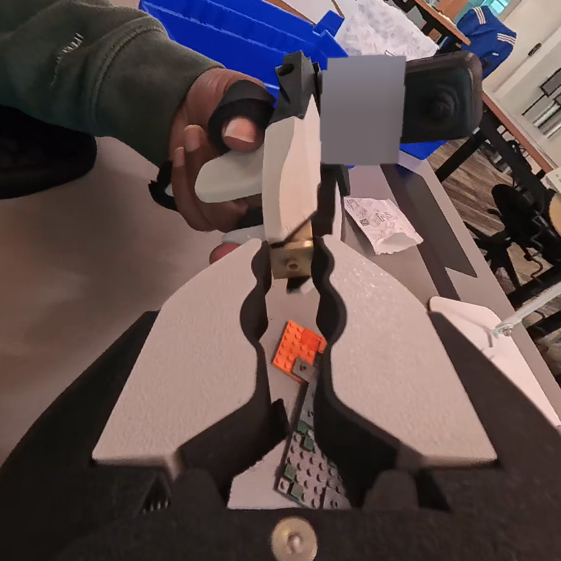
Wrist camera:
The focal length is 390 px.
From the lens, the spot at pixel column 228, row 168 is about 17.2 cm away.
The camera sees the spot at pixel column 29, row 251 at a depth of 25.3 cm.
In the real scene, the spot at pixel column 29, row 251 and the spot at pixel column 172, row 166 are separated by 11.2 cm, point to point.
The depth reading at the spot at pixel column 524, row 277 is 288.4 cm.
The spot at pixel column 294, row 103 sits 15.6 cm from the camera.
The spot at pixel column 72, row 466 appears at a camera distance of 6.4 cm.
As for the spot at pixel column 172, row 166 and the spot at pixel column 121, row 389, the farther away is the spot at pixel column 172, row 166.
